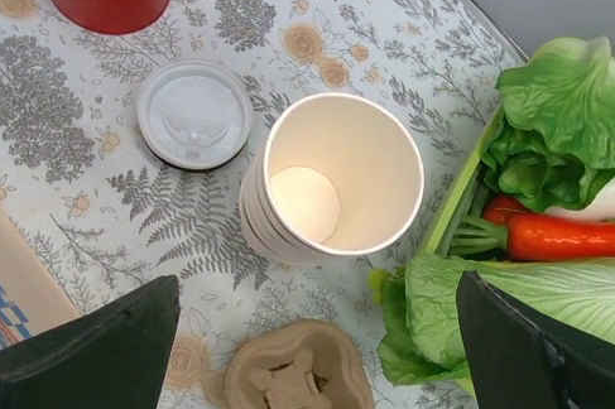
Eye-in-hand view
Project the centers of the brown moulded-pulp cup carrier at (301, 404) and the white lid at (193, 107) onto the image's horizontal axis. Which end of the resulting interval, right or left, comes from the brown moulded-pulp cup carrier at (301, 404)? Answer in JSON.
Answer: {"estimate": "right"}
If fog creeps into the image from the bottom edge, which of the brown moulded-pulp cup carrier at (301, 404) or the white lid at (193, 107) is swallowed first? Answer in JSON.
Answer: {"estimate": "the brown moulded-pulp cup carrier"}
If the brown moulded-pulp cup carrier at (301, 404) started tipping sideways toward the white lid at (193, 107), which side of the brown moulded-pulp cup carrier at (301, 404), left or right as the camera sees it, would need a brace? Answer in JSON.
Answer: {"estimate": "left"}
